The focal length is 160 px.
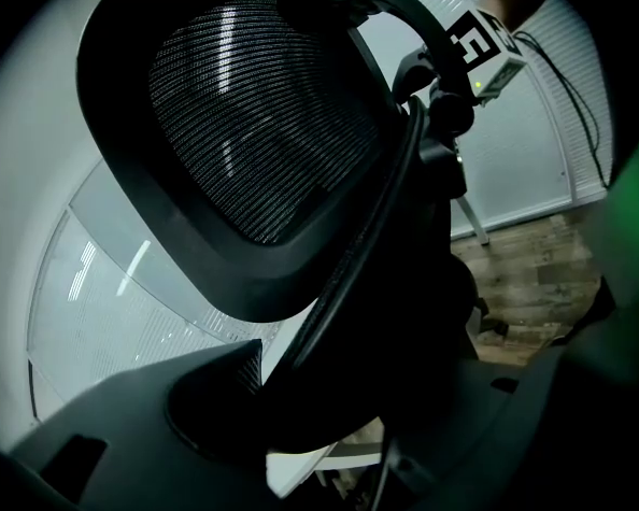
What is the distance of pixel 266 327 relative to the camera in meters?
0.79

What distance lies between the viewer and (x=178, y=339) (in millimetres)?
577

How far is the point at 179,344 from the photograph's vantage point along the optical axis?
57.4cm

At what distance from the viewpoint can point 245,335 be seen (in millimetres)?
734

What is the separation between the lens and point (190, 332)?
0.61 m

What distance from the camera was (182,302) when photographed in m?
0.62
